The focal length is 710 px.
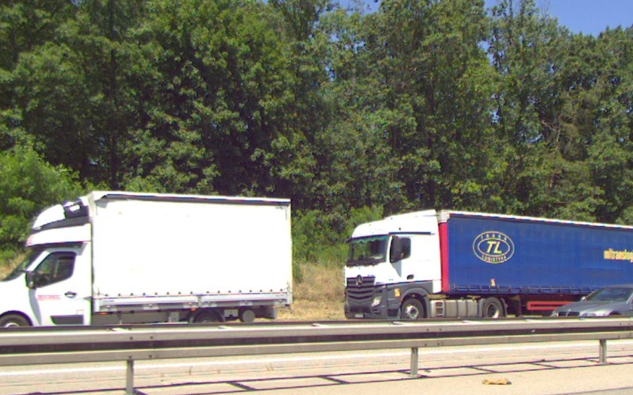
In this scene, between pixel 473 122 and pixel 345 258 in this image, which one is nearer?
pixel 345 258

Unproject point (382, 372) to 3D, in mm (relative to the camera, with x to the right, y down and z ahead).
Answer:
(885, 2260, 9408)

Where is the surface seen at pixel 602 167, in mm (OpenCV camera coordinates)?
(24456, -2436, 61422)

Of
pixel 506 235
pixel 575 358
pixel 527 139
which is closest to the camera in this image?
pixel 575 358

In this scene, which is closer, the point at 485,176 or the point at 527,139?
the point at 485,176

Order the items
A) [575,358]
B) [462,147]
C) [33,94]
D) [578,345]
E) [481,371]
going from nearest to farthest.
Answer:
[481,371] < [575,358] < [578,345] < [33,94] < [462,147]

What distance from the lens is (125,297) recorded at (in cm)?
1591

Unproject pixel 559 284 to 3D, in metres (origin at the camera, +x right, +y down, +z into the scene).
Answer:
(9.57, 3.31, 27.96)

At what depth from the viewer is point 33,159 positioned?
28932mm

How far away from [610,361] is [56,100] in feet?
117

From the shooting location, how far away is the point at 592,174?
2563 inches

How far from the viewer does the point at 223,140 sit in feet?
139

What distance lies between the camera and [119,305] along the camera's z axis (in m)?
15.8

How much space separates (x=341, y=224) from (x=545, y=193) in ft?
151

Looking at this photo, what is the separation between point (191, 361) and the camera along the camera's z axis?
10694 millimetres

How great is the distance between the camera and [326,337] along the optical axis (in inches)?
341

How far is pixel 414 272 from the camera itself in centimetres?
2446

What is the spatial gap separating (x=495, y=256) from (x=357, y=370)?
17.9 m

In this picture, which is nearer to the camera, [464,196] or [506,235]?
[506,235]

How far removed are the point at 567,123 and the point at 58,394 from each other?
61.5 meters

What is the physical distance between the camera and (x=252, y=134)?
143 feet

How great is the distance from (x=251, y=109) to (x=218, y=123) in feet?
7.94

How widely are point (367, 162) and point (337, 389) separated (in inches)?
1660
